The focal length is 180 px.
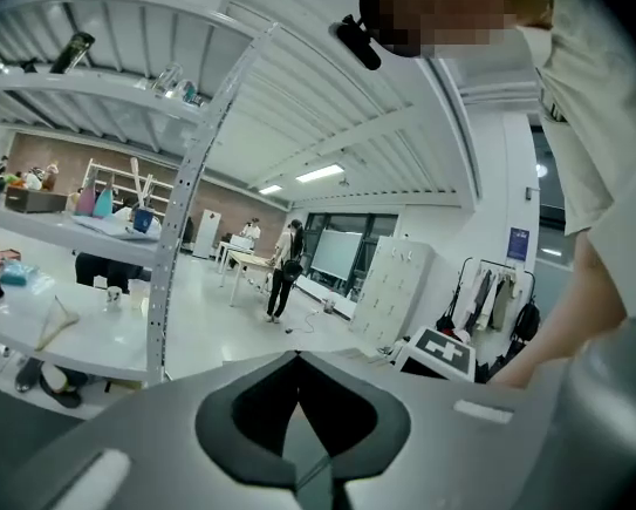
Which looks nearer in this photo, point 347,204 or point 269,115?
point 269,115

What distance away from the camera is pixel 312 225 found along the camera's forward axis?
210.32 inches

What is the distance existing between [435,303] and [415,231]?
1.355m

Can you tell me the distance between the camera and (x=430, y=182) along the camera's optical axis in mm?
2704

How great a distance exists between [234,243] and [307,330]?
298.1 centimetres

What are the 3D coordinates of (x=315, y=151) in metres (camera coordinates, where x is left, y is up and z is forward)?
(0.013, 1.659, 2.647)

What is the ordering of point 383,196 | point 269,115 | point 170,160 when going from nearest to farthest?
point 170,160 < point 269,115 < point 383,196

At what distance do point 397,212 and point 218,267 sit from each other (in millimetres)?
4619

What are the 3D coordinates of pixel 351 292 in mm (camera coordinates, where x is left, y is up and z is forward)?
(-818, -888, 4146)

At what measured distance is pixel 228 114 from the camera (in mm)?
2133

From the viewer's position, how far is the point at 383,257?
3.085 m

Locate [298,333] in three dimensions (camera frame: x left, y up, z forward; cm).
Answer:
(27.1, -111.8, 235.5)

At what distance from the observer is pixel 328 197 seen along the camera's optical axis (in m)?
4.984

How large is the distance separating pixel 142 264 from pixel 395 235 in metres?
3.774

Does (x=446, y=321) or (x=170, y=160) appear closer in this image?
(x=170, y=160)

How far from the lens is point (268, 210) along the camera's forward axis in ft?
17.461

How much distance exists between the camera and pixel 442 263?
8.956 ft

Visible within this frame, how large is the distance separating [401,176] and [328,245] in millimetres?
2705

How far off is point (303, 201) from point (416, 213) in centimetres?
337.6

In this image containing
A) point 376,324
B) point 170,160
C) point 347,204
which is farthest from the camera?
point 347,204

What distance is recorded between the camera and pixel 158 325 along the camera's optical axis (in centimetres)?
38.6

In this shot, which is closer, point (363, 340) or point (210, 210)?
point (363, 340)

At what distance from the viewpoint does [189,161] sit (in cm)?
37.1
